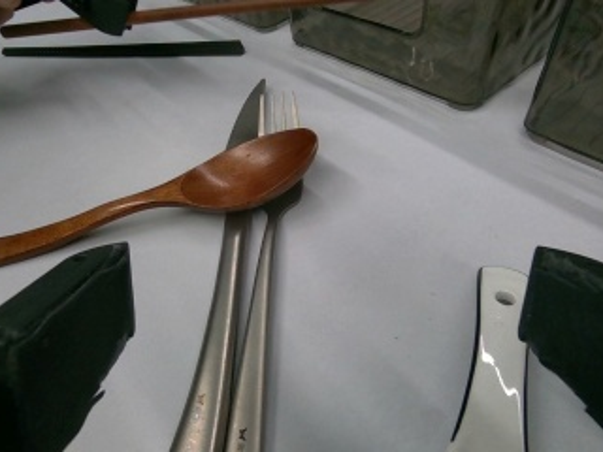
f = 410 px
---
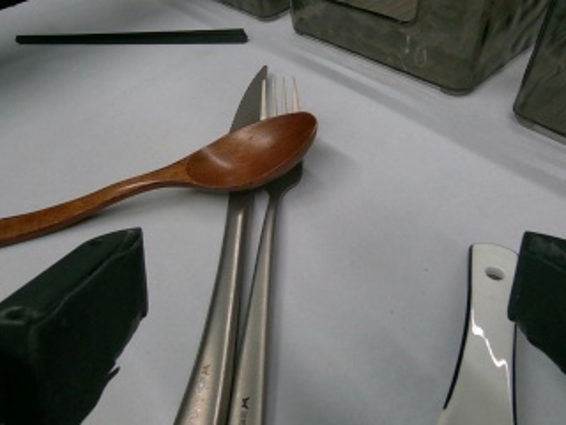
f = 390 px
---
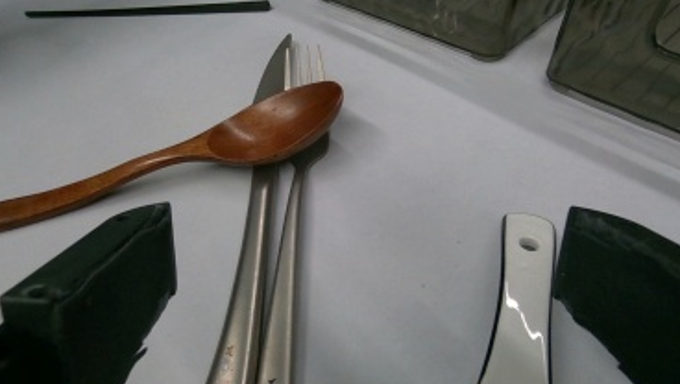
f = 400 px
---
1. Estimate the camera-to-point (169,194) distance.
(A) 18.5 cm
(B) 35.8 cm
(A) 18.5 cm
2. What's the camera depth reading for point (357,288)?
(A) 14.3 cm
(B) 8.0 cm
(A) 14.3 cm
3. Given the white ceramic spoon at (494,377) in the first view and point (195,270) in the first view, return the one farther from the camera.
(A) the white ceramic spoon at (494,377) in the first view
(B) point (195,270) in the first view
(B) point (195,270) in the first view
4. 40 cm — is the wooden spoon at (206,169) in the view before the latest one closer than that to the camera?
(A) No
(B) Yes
(B) Yes
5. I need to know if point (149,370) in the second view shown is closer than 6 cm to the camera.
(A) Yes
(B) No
(B) No
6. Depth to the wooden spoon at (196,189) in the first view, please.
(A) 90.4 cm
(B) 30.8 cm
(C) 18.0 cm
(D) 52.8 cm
(C) 18.0 cm
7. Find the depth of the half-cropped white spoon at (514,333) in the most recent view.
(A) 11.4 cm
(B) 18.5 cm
(A) 11.4 cm
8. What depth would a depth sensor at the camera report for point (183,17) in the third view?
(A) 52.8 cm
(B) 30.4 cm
(B) 30.4 cm
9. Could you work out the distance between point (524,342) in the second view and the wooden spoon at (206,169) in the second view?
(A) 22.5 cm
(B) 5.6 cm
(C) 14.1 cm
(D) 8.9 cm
(C) 14.1 cm
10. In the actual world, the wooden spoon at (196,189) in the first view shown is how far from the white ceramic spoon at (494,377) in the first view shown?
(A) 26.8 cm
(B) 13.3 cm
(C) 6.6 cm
(B) 13.3 cm
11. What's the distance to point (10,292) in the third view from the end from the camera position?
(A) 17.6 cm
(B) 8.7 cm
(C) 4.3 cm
(A) 17.6 cm
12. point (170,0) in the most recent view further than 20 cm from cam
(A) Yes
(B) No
(A) Yes
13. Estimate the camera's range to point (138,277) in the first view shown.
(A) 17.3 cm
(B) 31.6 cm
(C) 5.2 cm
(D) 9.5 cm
(A) 17.3 cm
